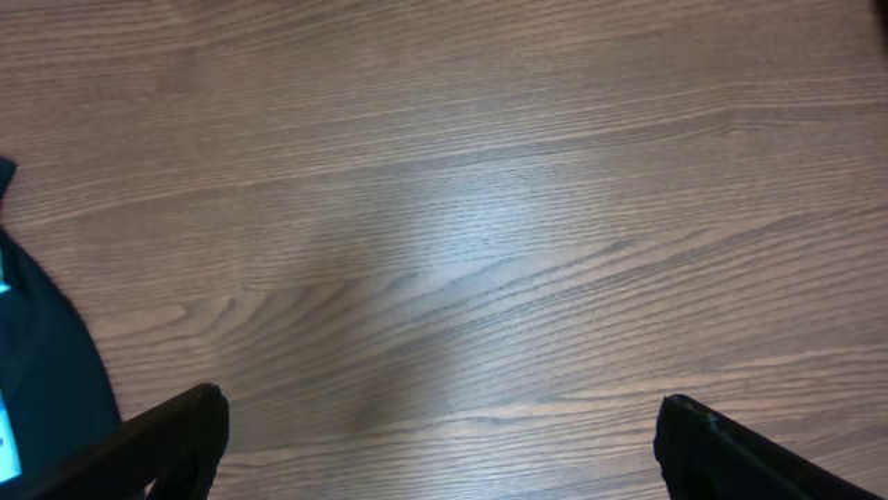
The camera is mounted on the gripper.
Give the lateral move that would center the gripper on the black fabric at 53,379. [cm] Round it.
From here, 30 cm to the left.

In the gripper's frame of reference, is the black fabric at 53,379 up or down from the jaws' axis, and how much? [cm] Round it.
Shift 17 cm down.

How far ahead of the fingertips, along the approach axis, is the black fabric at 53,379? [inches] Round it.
Around 8 in to go.

